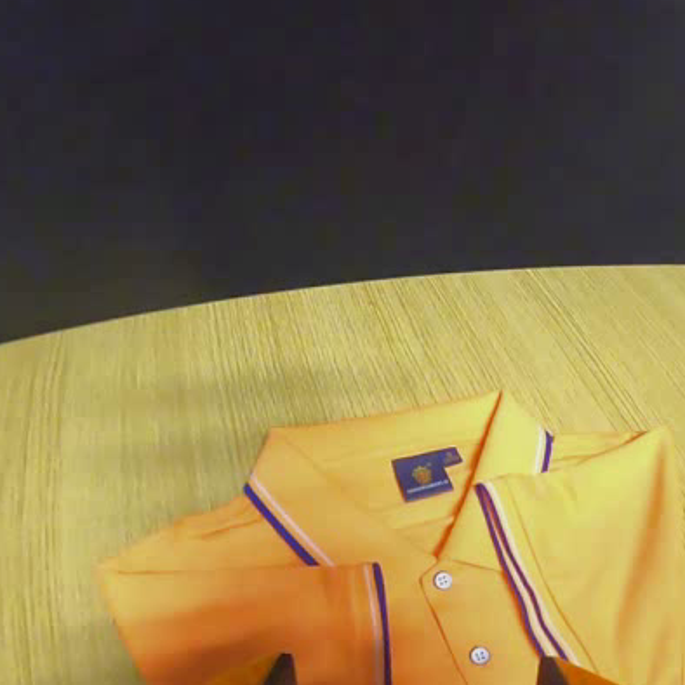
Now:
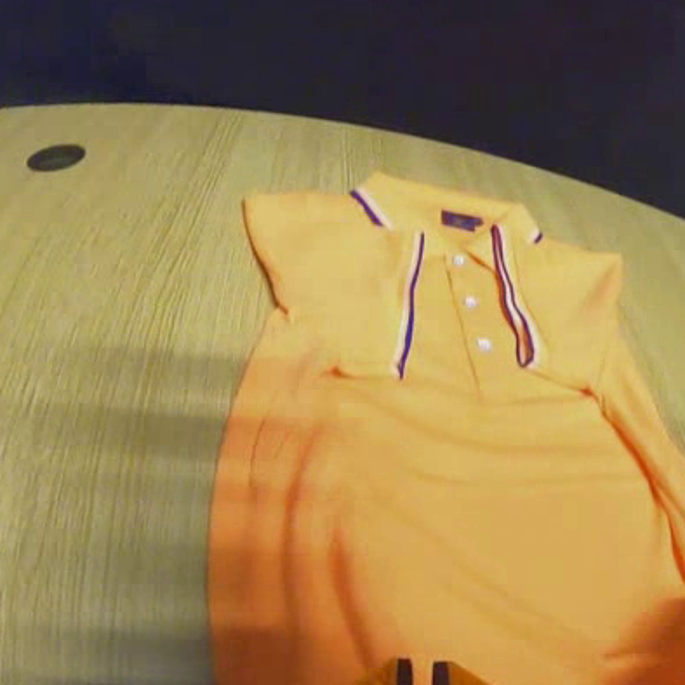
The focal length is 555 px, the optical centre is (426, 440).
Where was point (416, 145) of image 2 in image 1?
[321, 303]
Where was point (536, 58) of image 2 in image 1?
[434, 121]
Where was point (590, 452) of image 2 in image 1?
out of view
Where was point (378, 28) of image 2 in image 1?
[169, 167]
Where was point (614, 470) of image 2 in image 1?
out of view
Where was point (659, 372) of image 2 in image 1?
out of view
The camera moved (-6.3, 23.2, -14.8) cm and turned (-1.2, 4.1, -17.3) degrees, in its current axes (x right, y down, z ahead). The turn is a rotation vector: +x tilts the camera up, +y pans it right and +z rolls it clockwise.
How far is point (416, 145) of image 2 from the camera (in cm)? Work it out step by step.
In image 1: (321, 303)
Lens distortion: too large to triangulate
Depth by eye ~ 55.7 cm
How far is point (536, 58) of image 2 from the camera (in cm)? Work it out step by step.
In image 1: (434, 121)
Lens distortion: too large to triangulate
Depth by eye ~ 45.9 cm
